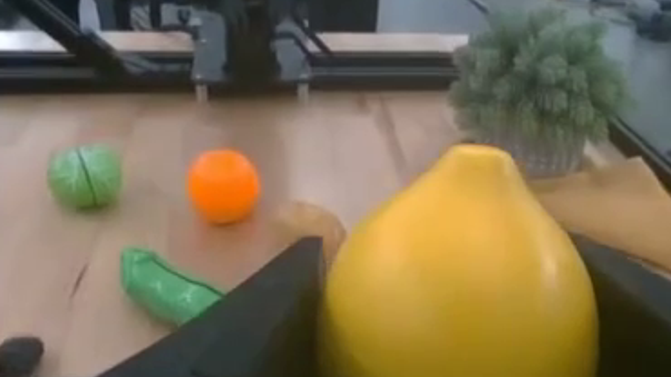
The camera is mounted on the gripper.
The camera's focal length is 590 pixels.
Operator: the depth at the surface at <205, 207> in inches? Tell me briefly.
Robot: From the lens, the surface at <205, 207> is about 17.3 in away.
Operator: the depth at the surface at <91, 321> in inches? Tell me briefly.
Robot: From the lens, the surface at <91, 321> is about 14.6 in away.
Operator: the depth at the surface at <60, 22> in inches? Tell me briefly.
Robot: From the lens, the surface at <60, 22> is about 23.2 in away.
